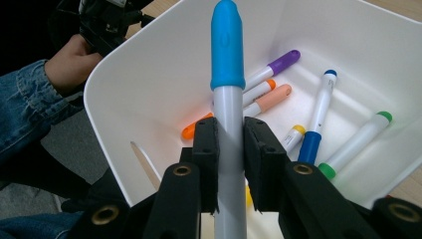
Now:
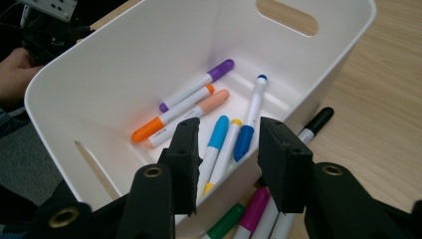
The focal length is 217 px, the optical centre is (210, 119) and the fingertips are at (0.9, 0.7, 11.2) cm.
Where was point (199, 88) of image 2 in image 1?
[258, 82]
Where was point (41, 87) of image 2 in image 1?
[99, 81]
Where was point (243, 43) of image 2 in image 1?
[314, 31]
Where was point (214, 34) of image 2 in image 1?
[281, 20]
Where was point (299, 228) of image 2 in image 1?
out of view
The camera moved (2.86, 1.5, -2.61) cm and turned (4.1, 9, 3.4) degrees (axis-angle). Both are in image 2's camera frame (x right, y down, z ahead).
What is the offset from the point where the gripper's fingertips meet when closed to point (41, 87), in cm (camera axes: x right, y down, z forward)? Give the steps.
Match in image 1: (99, 81)
Lens distortion: small
Without the rotation = (99, 81) rotated by (-4.1, -9, -3.4) degrees = (51, 102)
Parallax in y = 102 - 87 = 15 px
Pixels from centre = 102 - 119 = -17 px
Depth = (focal length * move down - pixels from centre * move ahead) / parallax = (217 * 1.5 - (-17) * (-2.61)) / 15 = (325.5 - 44.37) / 15 = 281.13 / 15 = 18.7 cm
Right of the camera: about -14.7 cm
Down from the camera: about -2.8 cm
From the fingertips = (right, down, depth) - fingertips = (-14.7, -2.8, 18.7) - (0.9, 0.7, 11.2) = (-15.6, -3.5, 7.5) cm
Would the fingertips close on that exact spot? no
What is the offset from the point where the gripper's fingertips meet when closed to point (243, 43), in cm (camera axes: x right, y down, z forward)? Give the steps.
Match in image 1: (314, 31)
Lens distortion: small
Without the rotation = (314, 31) rotated by (-4.1, -9, -3.4) degrees = (268, 48)
Parallax in x = 268 - 243 = 25 px
Pixels from centre = 268 - 210 = 58 px
Depth = (focal length * move right - pixels from centre * move ahead) / parallax = (217 * 2.86 - 58 * (-2.61)) / 25 = (620.62 - (-151.38)) / 25 = 772 / 25 = 30.9 cm
Right of the camera = (x - centre x) * depth / focal length = (243 - 210) * 30.9 / 217 = 4.7 cm
Down from the camera = (y - centre y) * depth / focal length = (43 - 119) * 30.9 / 217 = -10.8 cm
From the fingertips = (right, down, depth) - fingertips = (4.7, -10.8, 30.9) - (0.9, 0.7, 11.2) = (3.8, -11.5, 19.7) cm
Would the fingertips close on that exact spot? no
